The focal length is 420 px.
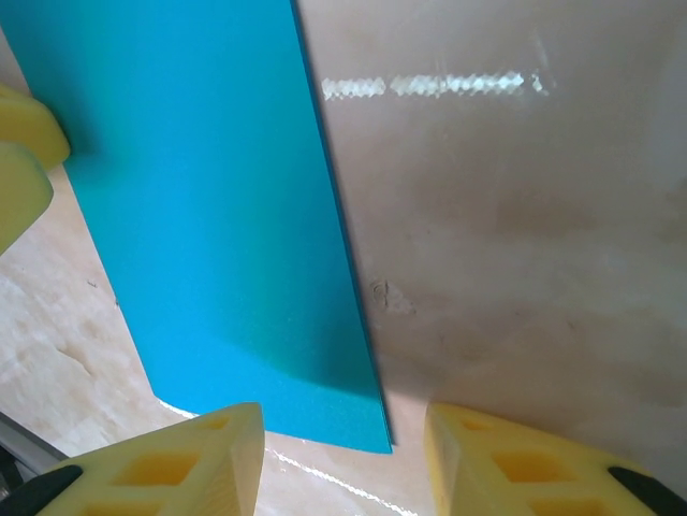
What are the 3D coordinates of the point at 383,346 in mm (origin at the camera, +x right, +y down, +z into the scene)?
(8, 18, 89)

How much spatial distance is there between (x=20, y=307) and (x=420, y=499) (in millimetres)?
189

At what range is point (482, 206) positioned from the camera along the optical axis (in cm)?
6.8

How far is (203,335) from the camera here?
4.78 inches

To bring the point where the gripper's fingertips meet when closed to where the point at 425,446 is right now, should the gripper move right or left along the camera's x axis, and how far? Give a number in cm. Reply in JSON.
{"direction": "right", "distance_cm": 1.7}

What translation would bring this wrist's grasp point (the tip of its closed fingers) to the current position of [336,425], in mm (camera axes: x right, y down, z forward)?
(-2, 6, 13)

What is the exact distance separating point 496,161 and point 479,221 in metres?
0.010

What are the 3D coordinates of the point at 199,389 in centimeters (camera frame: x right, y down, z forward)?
(-4.6, 4.0, 13.4)

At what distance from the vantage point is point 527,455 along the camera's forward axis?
70 millimetres

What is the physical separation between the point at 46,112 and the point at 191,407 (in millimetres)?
98

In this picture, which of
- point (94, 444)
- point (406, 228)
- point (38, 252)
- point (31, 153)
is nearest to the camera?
point (406, 228)

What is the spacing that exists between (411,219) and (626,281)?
0.112ft

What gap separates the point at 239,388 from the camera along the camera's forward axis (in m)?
0.122

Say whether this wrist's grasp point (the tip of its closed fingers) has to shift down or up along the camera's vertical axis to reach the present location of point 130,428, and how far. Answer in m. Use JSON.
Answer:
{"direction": "down", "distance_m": 0.034}

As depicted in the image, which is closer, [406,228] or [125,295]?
[406,228]

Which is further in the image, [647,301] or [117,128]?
[117,128]

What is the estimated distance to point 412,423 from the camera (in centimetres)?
9.3

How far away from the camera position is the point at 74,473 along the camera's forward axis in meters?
0.062

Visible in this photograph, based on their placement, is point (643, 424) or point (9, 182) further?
point (9, 182)

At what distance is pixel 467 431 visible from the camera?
75 millimetres

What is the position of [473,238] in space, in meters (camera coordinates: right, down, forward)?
(0.022, -0.004, 0.071)

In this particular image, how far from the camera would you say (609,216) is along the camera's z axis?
2.34 inches

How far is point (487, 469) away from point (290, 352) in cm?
5.5

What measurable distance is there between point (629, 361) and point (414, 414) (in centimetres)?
4.3

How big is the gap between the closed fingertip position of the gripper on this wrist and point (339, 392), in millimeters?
9

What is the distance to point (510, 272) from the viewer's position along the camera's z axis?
70 mm

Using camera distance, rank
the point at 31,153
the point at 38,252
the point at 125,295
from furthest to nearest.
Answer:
the point at 38,252
the point at 125,295
the point at 31,153
